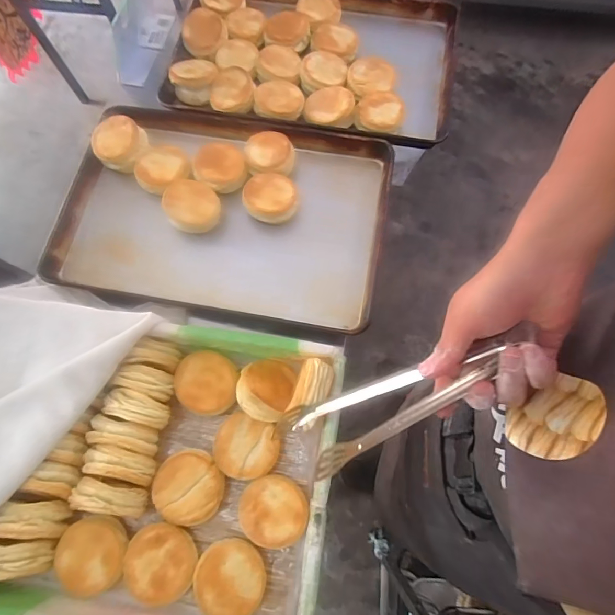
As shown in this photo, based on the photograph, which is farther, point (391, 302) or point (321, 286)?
point (391, 302)

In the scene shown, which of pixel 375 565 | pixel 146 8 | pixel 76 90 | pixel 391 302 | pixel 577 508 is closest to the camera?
pixel 577 508

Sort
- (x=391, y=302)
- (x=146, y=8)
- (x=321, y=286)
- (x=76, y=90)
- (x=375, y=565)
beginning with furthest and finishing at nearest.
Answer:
(x=76, y=90) → (x=391, y=302) → (x=375, y=565) → (x=146, y=8) → (x=321, y=286)

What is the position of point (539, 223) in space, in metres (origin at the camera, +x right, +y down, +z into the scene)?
(0.177, -0.064, 0.312)

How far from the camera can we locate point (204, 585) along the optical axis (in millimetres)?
563

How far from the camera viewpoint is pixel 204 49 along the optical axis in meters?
0.892

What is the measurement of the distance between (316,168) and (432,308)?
84.8 cm

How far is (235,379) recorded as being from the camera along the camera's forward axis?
0.656m

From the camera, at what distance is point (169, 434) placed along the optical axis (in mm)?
678

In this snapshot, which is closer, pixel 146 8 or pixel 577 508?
pixel 577 508

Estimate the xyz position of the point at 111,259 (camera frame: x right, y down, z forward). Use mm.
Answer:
(-381, -94, 795)

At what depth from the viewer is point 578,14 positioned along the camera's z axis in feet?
6.189

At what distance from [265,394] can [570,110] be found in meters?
2.049

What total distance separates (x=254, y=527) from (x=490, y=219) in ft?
4.997

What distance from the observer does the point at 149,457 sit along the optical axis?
1.991 ft

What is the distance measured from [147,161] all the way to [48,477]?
57.7 cm

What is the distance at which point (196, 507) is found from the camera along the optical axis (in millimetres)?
595

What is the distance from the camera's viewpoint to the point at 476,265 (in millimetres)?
1528

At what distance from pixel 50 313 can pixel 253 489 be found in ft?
1.329

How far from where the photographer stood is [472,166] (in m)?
1.813

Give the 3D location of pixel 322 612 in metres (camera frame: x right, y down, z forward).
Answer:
(0.048, 0.955, 1.282)

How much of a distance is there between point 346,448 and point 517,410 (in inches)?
8.49

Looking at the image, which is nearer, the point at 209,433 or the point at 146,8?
the point at 209,433
